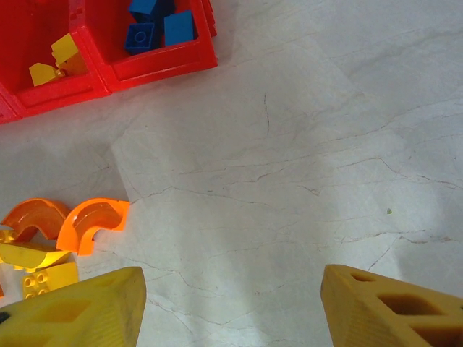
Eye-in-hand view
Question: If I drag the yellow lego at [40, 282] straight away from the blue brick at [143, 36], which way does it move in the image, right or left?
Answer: left

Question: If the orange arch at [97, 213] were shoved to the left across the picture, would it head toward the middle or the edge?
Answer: the edge

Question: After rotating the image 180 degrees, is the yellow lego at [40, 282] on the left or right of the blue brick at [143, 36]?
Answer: right

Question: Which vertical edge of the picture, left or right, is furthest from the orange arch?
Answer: right

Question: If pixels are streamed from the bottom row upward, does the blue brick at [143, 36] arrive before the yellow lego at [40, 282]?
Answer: no

